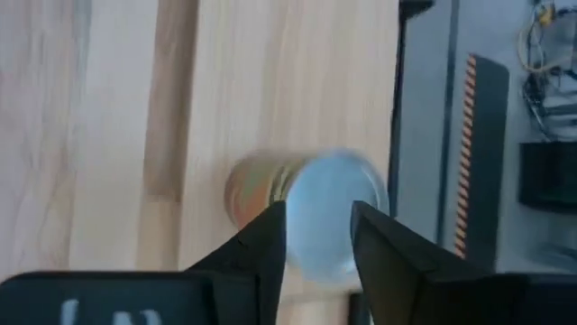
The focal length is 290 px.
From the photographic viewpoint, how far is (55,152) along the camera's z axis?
20.5 centimetres

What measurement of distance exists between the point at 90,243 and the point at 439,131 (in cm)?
186.8

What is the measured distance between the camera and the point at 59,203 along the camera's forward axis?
20.7cm

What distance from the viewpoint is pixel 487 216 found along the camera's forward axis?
2011 millimetres

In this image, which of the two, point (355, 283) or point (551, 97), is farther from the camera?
point (551, 97)

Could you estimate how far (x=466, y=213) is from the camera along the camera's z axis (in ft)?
6.226

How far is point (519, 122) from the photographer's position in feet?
7.224

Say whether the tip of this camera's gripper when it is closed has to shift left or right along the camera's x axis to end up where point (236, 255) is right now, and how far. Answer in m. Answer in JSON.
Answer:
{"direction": "left", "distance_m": 0.023}

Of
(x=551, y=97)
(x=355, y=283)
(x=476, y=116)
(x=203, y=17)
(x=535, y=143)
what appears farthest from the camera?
(x=551, y=97)

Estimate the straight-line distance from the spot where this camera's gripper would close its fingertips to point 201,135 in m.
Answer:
0.132

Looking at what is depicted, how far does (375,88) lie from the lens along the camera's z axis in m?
0.285

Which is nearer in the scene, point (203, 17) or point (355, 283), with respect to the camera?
point (203, 17)

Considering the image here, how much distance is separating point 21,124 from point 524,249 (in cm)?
296.4

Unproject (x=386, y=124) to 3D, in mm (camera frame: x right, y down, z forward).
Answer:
(92, -39, 293)

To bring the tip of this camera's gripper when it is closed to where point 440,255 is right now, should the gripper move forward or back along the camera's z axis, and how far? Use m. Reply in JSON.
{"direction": "back", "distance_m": 0.044}

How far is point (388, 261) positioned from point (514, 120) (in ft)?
8.774

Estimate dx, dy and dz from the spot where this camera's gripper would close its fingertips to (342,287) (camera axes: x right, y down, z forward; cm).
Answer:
(3.4, 9.9, 16.5)

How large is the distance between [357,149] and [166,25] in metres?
0.196

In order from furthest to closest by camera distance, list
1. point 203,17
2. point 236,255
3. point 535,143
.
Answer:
point 535,143
point 203,17
point 236,255

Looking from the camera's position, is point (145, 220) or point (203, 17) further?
point (145, 220)

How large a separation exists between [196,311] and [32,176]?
23.8 cm

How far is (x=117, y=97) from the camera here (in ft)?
0.730

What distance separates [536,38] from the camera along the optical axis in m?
2.262

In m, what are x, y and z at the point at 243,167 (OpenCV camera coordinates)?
(-0.037, 0.003, 0.213)

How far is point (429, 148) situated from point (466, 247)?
751 mm

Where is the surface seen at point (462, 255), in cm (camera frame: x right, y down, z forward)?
(109.7, 60.0, 188.3)

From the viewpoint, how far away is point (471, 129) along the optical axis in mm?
1907
